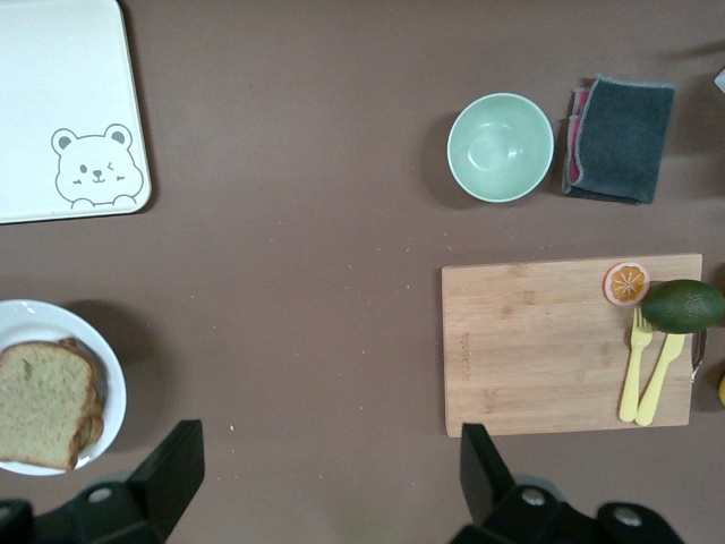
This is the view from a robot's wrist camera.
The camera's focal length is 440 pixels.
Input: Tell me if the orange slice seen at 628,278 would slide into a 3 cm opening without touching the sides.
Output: no
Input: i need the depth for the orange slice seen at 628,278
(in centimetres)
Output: 55.2 cm
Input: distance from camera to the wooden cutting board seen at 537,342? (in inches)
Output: 22.6 in
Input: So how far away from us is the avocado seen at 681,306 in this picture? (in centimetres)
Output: 50.5 cm
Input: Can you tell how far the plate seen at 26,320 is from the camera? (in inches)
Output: 21.8 in
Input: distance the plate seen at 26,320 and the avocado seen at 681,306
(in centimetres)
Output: 80.2 cm
